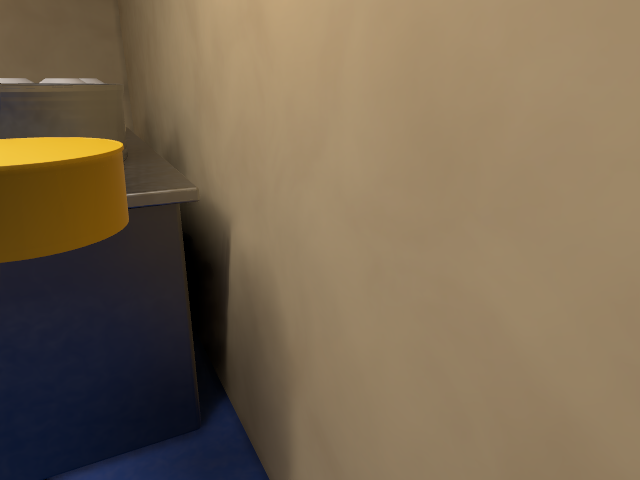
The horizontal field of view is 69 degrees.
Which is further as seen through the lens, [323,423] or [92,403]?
[92,403]

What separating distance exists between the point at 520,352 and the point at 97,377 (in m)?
1.482

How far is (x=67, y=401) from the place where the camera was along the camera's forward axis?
1.558m

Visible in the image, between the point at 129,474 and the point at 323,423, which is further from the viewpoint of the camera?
the point at 129,474

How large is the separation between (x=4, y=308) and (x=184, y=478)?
0.821 metres

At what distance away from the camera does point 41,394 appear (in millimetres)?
1512

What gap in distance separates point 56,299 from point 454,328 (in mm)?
1299

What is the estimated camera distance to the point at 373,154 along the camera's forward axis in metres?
0.743

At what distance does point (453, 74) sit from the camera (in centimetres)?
56.3

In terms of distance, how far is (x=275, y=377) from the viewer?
54.43 inches

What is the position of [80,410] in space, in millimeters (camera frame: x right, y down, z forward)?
(-822, 586, 1588)

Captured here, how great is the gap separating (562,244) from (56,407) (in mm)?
1657

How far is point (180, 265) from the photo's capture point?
5.242 ft

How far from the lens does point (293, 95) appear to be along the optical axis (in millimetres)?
979

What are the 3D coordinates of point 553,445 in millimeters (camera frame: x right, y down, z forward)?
(258, 227, 512)

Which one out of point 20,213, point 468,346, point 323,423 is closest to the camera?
point 468,346

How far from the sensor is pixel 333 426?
3.441 feet

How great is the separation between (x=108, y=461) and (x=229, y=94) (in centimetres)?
137.8

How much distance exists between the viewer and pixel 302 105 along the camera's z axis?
37.31 inches

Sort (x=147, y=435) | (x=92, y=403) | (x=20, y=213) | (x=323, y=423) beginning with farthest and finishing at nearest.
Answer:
(x=147, y=435) > (x=92, y=403) > (x=323, y=423) > (x=20, y=213)

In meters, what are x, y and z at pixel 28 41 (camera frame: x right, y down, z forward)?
(-2.130, -1.451, 3.379)

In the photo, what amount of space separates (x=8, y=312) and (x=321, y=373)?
3.292 ft
